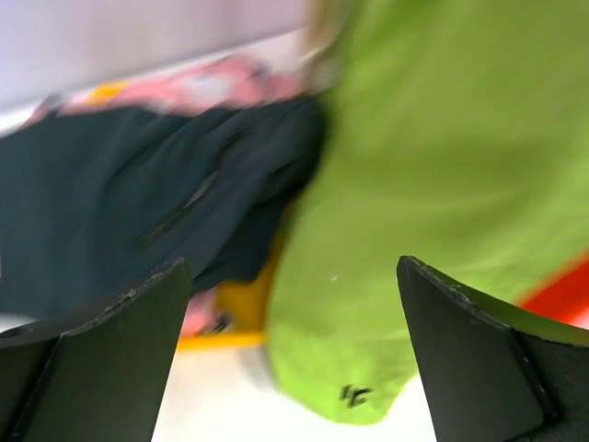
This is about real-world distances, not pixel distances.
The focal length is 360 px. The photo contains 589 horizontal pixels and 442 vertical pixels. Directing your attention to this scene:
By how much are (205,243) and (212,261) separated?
1.15 inches

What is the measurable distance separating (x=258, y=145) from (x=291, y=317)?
0.578ft

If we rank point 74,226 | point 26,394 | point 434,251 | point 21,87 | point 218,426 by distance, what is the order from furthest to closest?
point 21,87 → point 218,426 → point 74,226 → point 434,251 → point 26,394

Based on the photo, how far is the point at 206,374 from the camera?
0.41 meters

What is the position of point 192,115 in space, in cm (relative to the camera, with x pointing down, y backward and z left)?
(-11.6, -38.3, 11.2)

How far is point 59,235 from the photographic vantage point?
1.080 ft

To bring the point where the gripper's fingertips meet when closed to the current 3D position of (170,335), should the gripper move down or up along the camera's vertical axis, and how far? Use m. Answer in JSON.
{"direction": "down", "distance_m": 0.022}

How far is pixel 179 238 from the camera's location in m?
0.35

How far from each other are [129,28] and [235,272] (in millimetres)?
411

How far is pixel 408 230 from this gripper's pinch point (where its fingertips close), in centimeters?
13.9

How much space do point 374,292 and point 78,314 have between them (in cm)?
24.4

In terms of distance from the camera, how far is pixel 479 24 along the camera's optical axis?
188 millimetres

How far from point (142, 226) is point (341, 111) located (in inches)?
8.44

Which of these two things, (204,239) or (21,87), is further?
(21,87)

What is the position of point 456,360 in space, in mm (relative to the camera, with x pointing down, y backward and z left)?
(37, -97, -43)

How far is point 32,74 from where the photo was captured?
0.52m

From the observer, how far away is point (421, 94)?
22.7 centimetres

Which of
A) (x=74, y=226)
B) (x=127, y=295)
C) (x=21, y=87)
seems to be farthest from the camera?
(x=21, y=87)

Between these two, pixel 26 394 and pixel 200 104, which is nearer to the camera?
pixel 26 394

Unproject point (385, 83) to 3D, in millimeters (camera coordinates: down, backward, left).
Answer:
(-99, -253, -62)

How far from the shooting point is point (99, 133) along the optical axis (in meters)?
0.35

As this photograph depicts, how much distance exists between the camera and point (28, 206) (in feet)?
1.08

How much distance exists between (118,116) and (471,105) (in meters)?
0.33

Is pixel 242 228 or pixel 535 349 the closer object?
pixel 535 349

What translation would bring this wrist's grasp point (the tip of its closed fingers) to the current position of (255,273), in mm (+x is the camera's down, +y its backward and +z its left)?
(38, -261, 46)

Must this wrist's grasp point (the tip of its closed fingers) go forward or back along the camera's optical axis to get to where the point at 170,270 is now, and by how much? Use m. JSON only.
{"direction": "back", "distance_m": 0.023}

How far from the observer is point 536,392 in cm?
6.4
